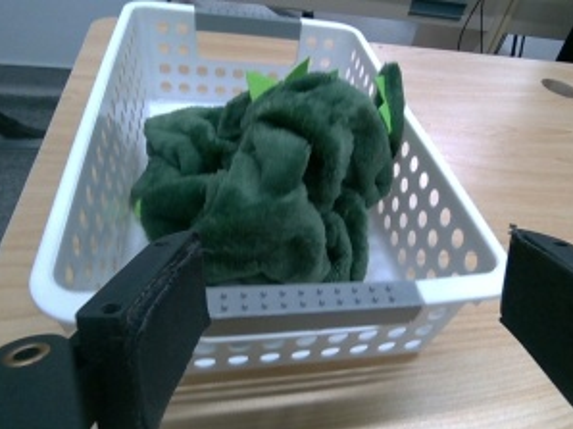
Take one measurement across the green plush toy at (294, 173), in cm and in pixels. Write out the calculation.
Physical span ≈ 14.1 cm
Opposite edges: (143, 173), (391, 173)
Span in the image = 391 - 143 = 248 px
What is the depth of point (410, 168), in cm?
23.5
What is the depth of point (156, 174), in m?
0.229
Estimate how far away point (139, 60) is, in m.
0.299
